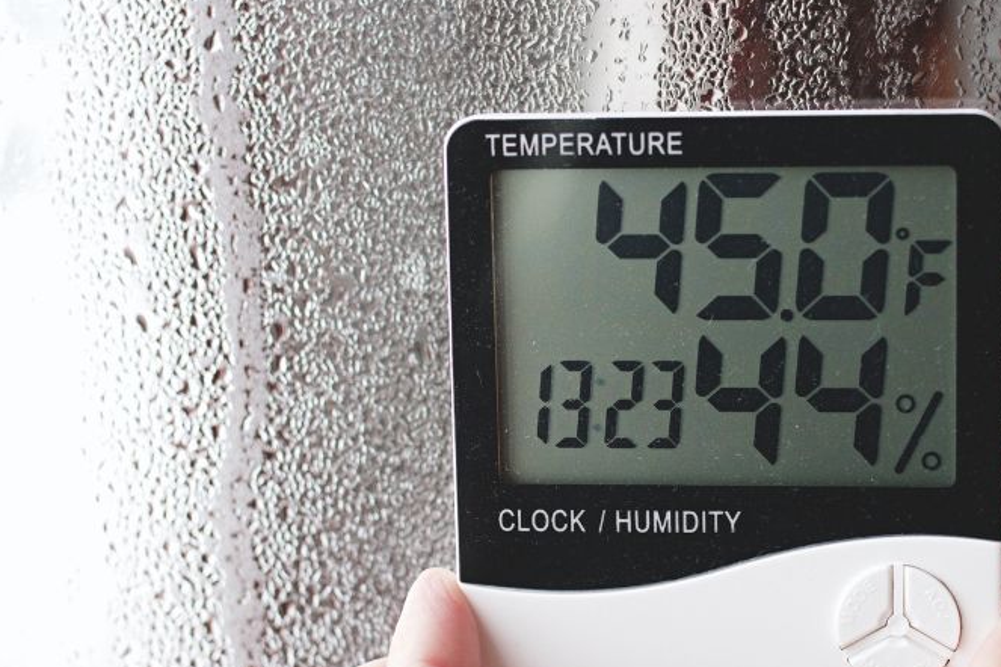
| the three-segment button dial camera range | 251mm |
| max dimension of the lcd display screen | 83mm |
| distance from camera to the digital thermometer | 254mm |
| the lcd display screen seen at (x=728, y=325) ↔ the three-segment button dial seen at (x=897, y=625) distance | 62mm |
